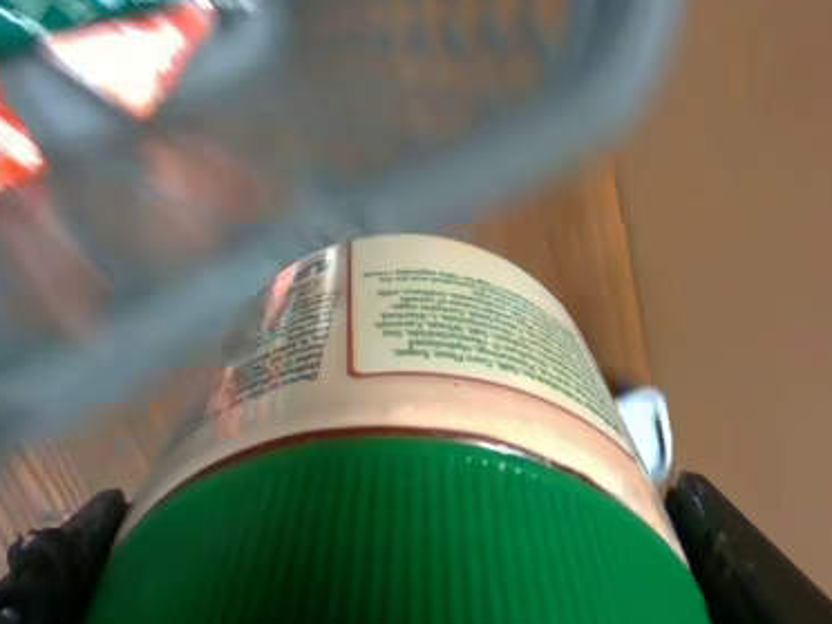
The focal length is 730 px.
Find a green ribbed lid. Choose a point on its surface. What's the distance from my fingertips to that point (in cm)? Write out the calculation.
Where the fingertips would meet: at (397, 526), depth ~ 9.5 cm
Green ribbed lid: at (363, 551), depth ~ 6.1 cm
Ahead = object depth - fingertip depth = 6.1 - 9.5 = -3.4 cm
Right of the fingertips ~ -0.3 cm
Down from the fingertips ~ -1.0 cm
Straight-line distance = sqrt(ahead**2 + right**2 + down**2) = sqrt((-3.4)**2 + (-0.3)**2 + (-1.0)**2) = 3.6 cm
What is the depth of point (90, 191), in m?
0.386
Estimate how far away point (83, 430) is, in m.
0.448
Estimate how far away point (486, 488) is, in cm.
6.7
